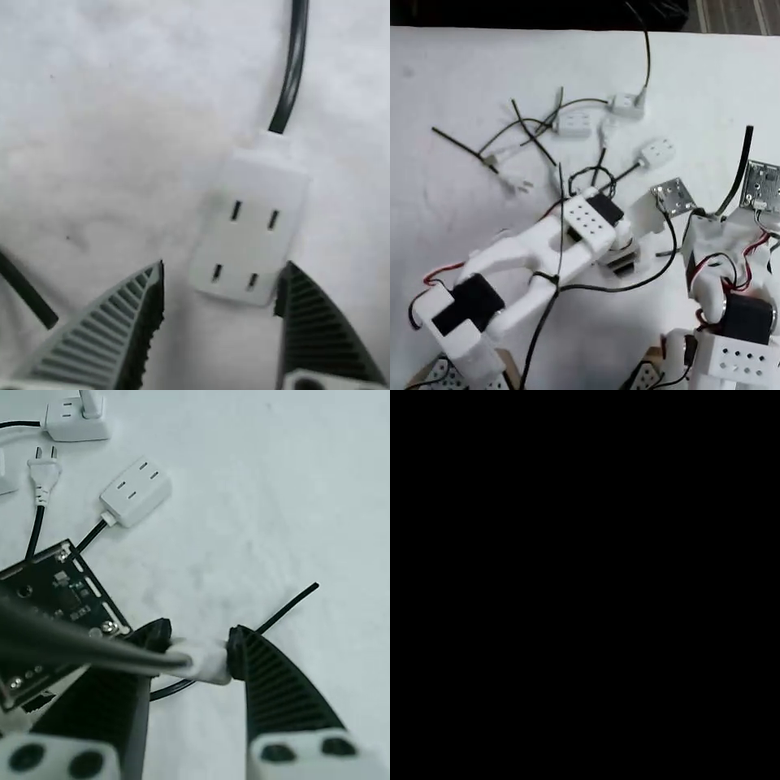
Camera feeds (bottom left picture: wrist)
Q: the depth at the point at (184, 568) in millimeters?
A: Roughly 260 millimetres
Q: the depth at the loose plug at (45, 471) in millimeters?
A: Roughly 282 millimetres
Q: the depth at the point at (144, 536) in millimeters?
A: Roughly 271 millimetres
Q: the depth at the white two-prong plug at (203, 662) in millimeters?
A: Roughly 125 millimetres
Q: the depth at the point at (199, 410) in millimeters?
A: Roughly 305 millimetres
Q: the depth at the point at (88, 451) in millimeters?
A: Roughly 299 millimetres
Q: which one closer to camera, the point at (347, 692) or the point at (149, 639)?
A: The point at (149, 639)
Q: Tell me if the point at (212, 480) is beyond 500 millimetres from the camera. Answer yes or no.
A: No
